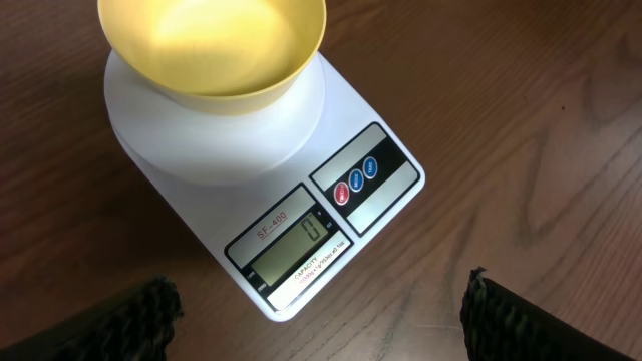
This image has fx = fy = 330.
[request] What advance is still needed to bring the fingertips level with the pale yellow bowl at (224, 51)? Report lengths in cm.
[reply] About 15.8 cm
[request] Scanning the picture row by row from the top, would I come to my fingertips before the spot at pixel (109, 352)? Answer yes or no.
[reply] Yes
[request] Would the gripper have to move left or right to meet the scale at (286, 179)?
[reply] Left
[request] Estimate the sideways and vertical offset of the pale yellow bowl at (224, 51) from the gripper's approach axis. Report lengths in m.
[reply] 0.065 m to the left; 0.055 m up
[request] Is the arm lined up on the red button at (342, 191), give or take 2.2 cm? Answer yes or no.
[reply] No
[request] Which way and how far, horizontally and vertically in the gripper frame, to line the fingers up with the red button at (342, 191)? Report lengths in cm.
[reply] 1.3 cm to the right; 3.3 cm down
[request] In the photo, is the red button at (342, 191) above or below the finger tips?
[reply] Above
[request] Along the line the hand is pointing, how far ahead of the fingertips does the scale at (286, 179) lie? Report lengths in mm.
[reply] About 125 mm
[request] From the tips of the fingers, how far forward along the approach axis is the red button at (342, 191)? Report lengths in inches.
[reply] About 5.1 in
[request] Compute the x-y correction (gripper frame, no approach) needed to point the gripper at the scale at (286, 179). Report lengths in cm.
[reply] 2.5 cm to the left; 2.3 cm down
